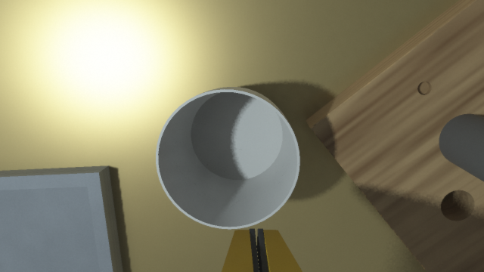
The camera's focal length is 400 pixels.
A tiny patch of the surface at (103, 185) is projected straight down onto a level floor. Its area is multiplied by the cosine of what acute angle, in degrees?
88 deg.
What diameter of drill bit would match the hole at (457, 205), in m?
0.016 metres.
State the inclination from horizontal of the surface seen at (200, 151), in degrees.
0 deg.
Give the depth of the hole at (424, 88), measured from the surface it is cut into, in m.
0.003 metres.
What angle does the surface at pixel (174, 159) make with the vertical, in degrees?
4 deg.
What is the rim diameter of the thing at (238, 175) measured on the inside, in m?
0.059 metres.
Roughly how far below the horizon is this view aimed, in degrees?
78 deg.
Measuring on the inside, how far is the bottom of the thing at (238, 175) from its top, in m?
0.053 metres.
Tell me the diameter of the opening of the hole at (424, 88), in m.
0.006 metres.
